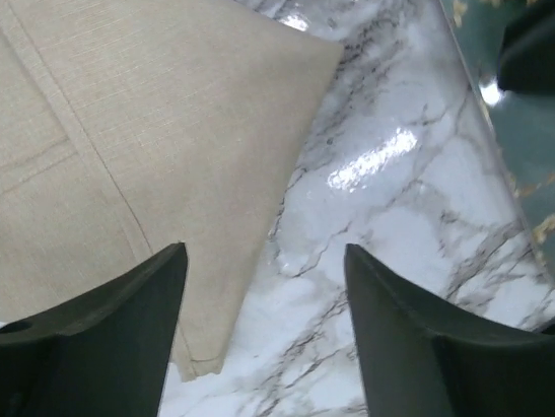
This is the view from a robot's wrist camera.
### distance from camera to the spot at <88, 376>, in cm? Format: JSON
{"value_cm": 7.7}

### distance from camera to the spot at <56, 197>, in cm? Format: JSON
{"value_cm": 23.8}

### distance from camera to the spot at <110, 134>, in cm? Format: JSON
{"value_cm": 23.3}

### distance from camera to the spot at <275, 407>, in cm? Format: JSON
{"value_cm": 29.3}

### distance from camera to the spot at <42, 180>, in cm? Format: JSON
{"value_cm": 23.5}

